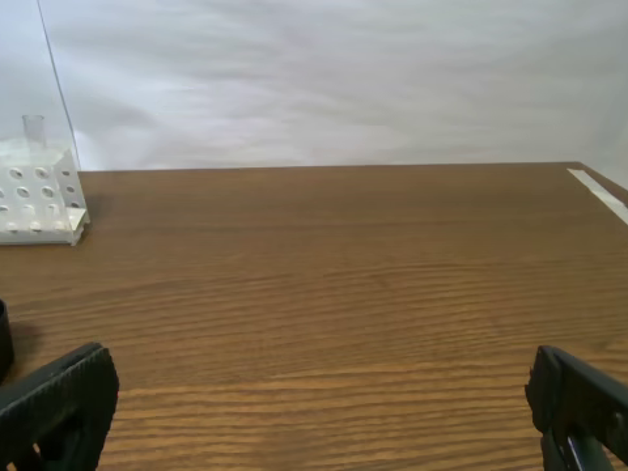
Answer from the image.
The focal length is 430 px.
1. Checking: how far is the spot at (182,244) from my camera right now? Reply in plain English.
The spot at (182,244) sits 45.6cm from the camera.
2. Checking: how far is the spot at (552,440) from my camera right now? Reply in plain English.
The spot at (552,440) sits 8.8cm from the camera.
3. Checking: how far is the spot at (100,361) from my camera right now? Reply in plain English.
The spot at (100,361) sits 9.4cm from the camera.
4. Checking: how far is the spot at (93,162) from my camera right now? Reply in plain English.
The spot at (93,162) sits 59.0cm from the camera.
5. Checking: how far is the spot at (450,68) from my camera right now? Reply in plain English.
The spot at (450,68) sits 59.8cm from the camera.
